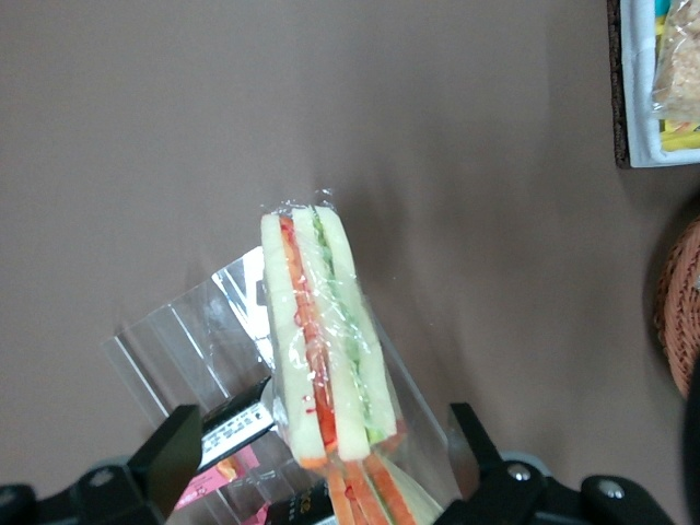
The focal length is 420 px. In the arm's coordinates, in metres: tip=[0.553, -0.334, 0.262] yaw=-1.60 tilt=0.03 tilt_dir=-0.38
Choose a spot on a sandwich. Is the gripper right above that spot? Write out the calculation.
Sandwich: at (319, 339)
Where the gripper would land: (332, 376)
Error right in the image ≈ -0.006 m
Error up in the image ≈ 0.013 m
Image right, in the arm's axes = (cos(yaw), sin(yaw)) = (cos(-1.60), sin(-1.60)) = (-0.029, -1.000)
Image up, in the arm's axes = (-sin(yaw), cos(yaw)) = (1.000, -0.029)
Move = error right · image right + error up · image up = -0.006 · (-0.029, -1.000) + 0.013 · (1.000, -0.029) = (0.013, 0.006) m
New position = tip + move = (0.553, -0.334) + (0.013, 0.006) = (0.566, -0.328) m
Distance to move = √(0.013² + 0.006²) = 0.014 m
Lined up (within 0.02 m)? 0.014 < 0.02, so yes
